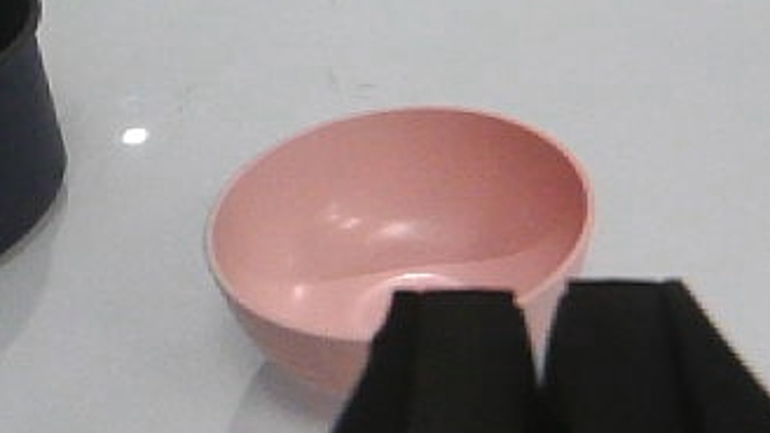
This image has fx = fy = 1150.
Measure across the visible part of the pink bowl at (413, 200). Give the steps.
True size ~ 13.0 cm
Edge pixels: (219, 283), (591, 197)
Apparent size = sqrt((591 - 219)**2 + (283 - 197)**2) = 382 px
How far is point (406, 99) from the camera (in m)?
0.586
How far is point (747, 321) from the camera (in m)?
0.434
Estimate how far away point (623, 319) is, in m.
0.104
